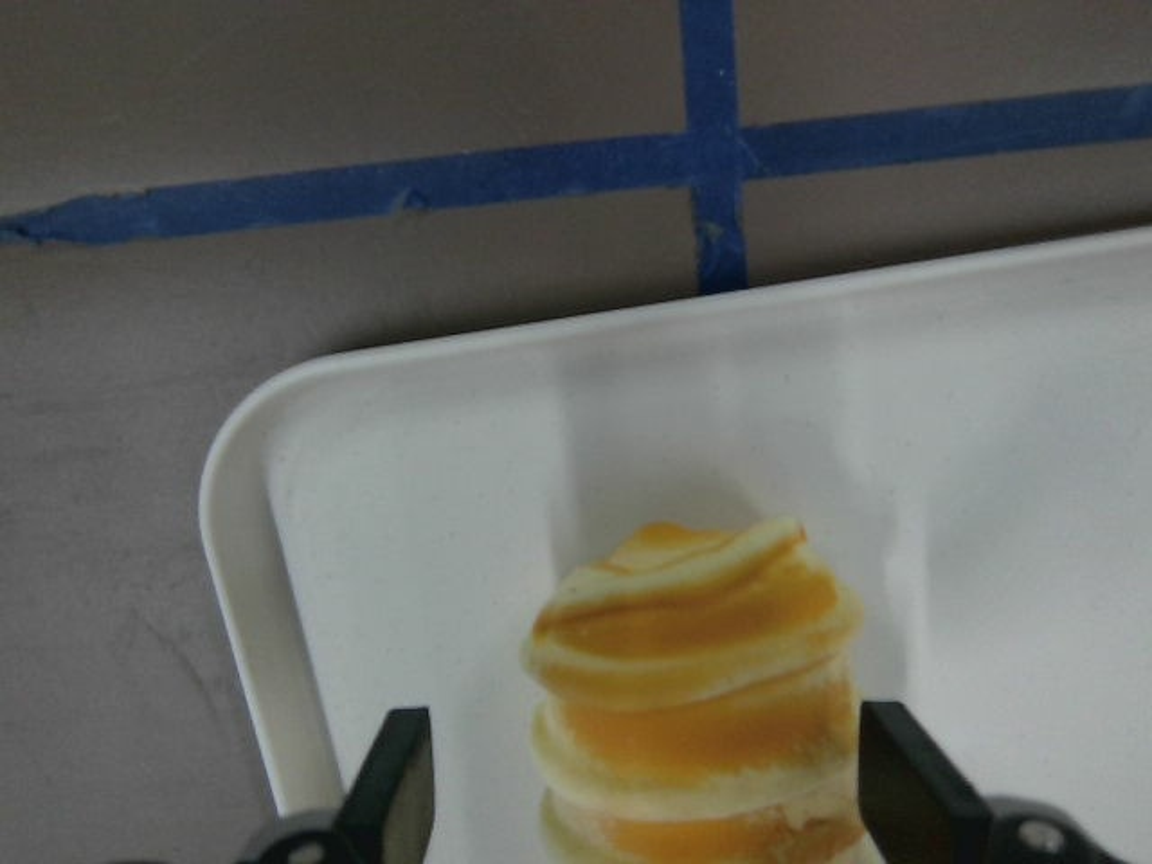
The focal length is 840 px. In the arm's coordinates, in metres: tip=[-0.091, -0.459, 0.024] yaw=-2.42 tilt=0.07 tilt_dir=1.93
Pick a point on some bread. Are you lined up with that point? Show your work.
Bread: at (693, 702)
Where the gripper would land: (641, 733)
Error right in the image ≈ 0.010 m
Error up in the image ≈ 0.013 m
Image right, in the arm's axes = (cos(yaw), sin(yaw)) = (cos(-2.42), sin(-2.42)) = (-0.751, -0.661)
Image up, in the arm's axes = (-sin(yaw), cos(yaw)) = (0.661, -0.751)
Move = error right × image right + error up × image up = 0.010 × (-0.751, -0.661) + 0.013 × (0.661, -0.751) = (0.001, -0.016) m
Goal = tip + move = (-0.091, -0.459) + (0.001, -0.016) = (-0.090, -0.475) m
Length of the move = √(0.001² + (-0.016)²) = 0.016 m
Lined up (within 0.02 m)? 0.016 < 0.02, so yes
